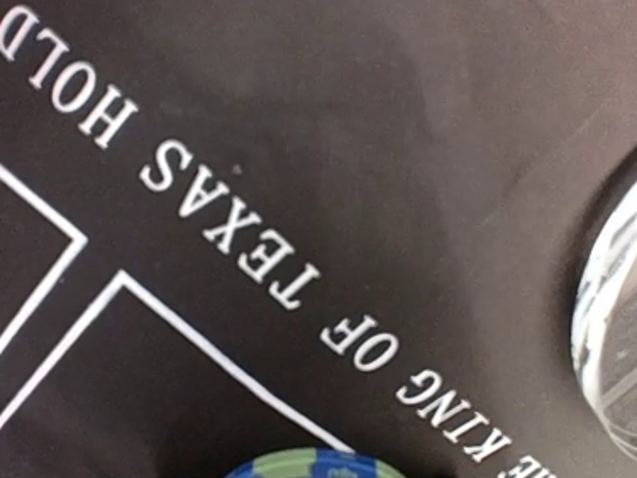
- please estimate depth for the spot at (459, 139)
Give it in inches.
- 2.8 inches.
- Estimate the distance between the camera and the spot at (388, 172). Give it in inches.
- 2.9 inches.
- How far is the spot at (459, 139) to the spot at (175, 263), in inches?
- 1.6 inches.
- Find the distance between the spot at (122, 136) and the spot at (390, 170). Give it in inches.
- 1.4 inches.
